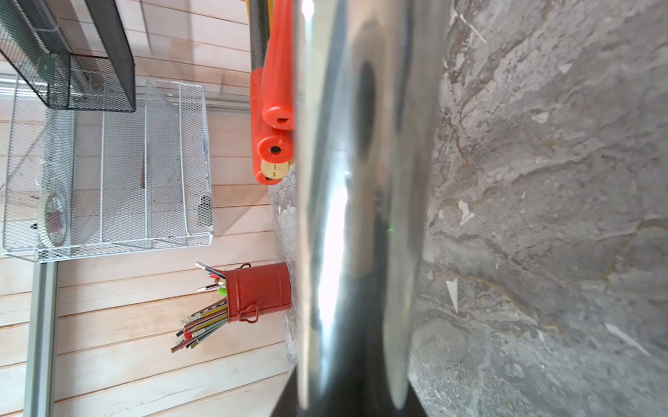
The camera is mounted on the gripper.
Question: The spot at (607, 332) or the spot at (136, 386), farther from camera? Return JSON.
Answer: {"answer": "spot at (136, 386)"}

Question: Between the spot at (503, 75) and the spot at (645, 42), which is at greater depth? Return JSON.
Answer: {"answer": "spot at (503, 75)"}

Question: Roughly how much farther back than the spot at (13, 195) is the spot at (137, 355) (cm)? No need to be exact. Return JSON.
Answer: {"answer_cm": 10}

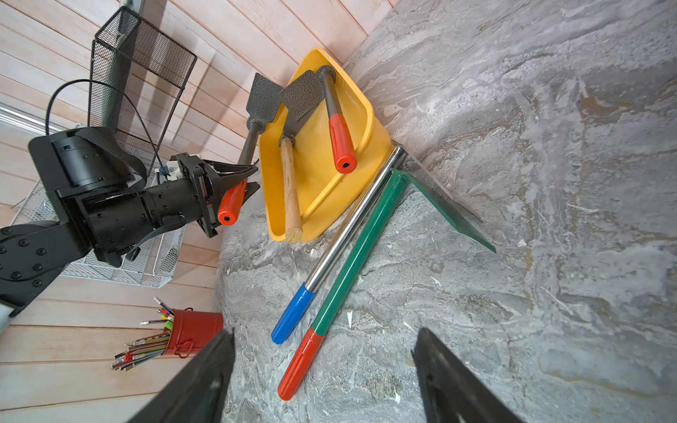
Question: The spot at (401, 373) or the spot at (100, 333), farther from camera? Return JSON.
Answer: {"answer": "spot at (100, 333)"}

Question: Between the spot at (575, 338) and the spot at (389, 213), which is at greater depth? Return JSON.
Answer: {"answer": "spot at (389, 213)"}

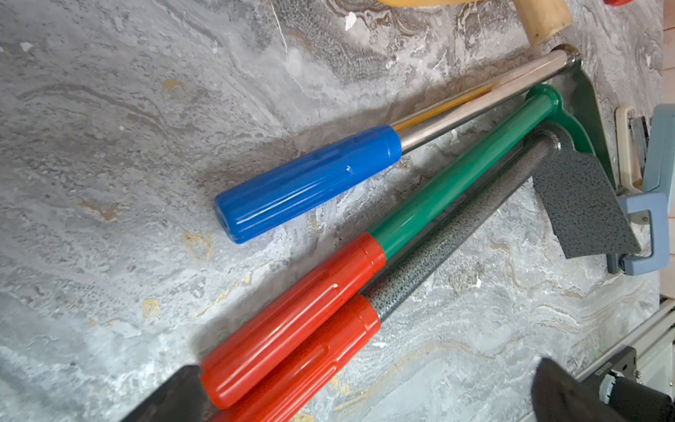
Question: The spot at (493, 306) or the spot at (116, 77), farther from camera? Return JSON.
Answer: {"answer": "spot at (493, 306)"}

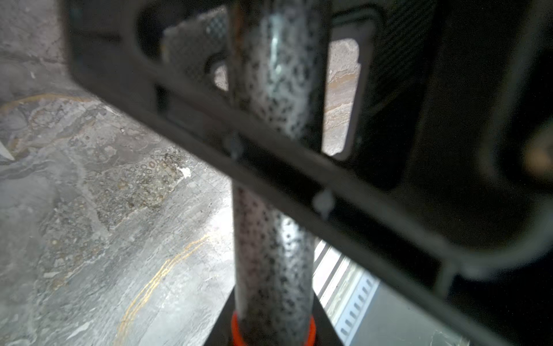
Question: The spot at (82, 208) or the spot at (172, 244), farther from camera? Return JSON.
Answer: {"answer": "spot at (172, 244)"}

